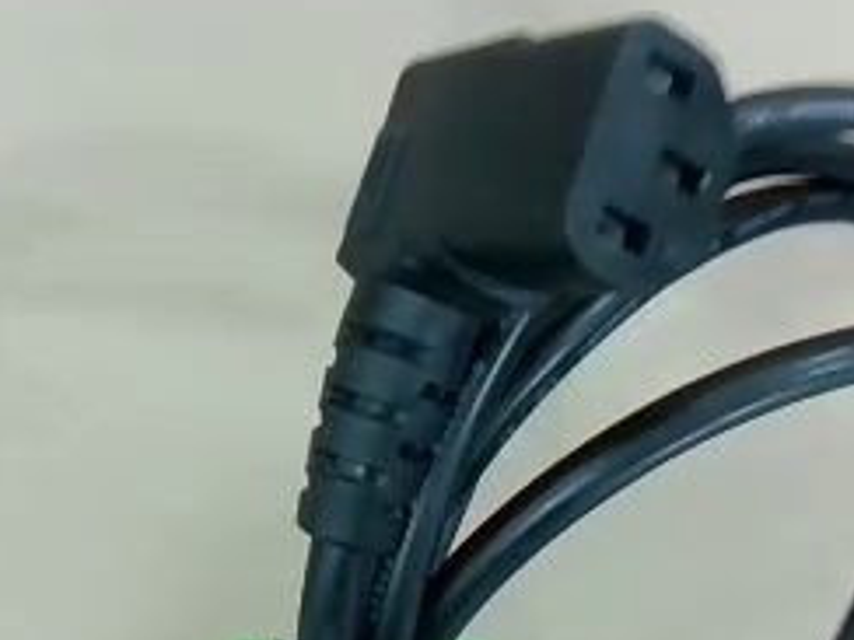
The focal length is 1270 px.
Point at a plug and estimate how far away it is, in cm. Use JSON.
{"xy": [558, 166], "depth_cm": 10.7}
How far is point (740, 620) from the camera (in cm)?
31.1
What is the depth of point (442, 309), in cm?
12.0
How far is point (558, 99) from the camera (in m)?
0.109
